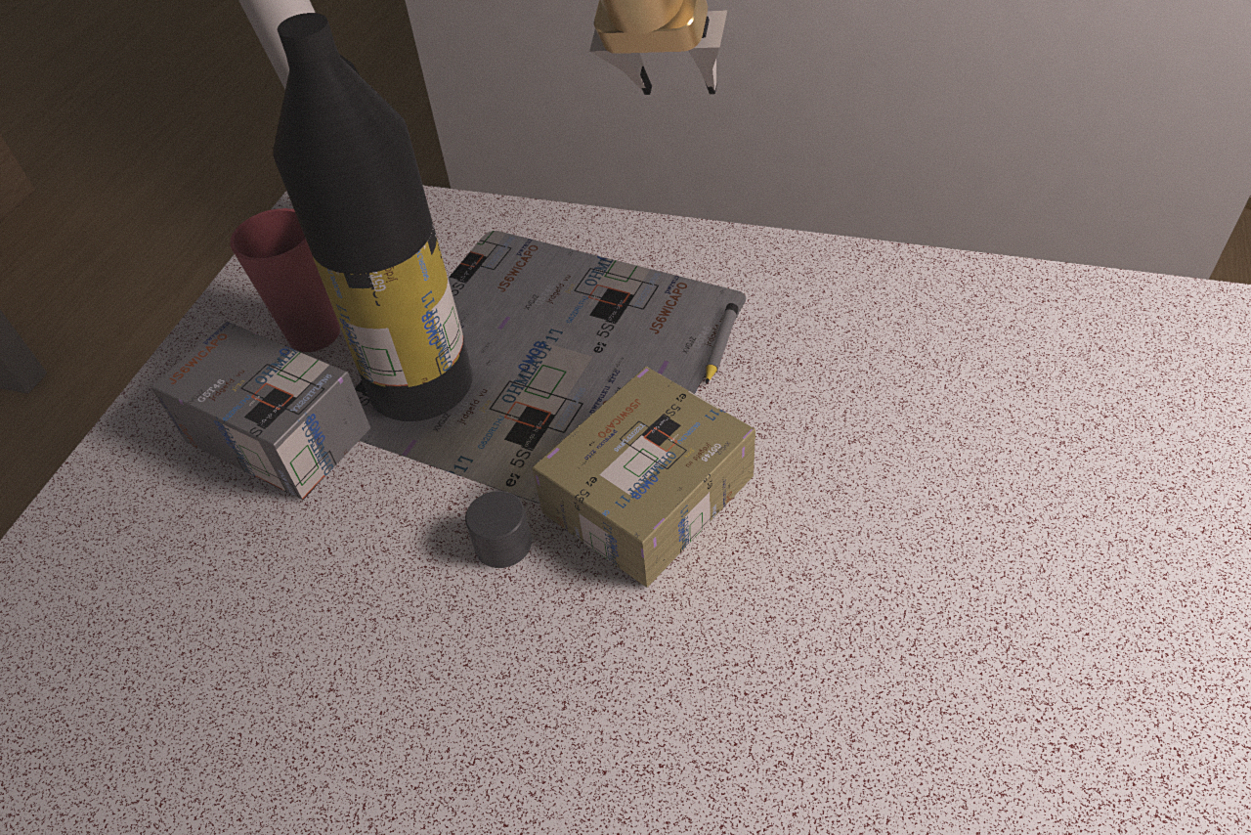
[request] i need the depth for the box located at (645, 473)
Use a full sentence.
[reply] The box located at (645, 473) appears at a camera distance of 26.4 inches.
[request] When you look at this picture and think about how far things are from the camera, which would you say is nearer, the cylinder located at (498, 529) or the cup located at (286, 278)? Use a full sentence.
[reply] Comparing the cylinder located at (498, 529) with the cup located at (286, 278), the nearer to the camera is the cylinder.
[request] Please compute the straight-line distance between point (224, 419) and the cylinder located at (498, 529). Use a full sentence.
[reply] The cylinder located at (498, 529) lies at a distance from point (224, 419) of about 8.8 inches.
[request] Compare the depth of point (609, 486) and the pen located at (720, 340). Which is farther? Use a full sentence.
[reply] Checking point (609, 486) against the pen located at (720, 340), the farther from the camera turns out to be the pen located at (720, 340).
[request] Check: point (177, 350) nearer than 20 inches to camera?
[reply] no
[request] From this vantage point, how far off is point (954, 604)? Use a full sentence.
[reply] In this image, the depth of point (954, 604) is roughly 25.7 inches.
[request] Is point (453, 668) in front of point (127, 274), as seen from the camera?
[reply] yes
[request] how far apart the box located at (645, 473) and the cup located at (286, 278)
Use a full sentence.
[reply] Between the box located at (645, 473) and the cup located at (286, 278), the distance is 13.4 inches.
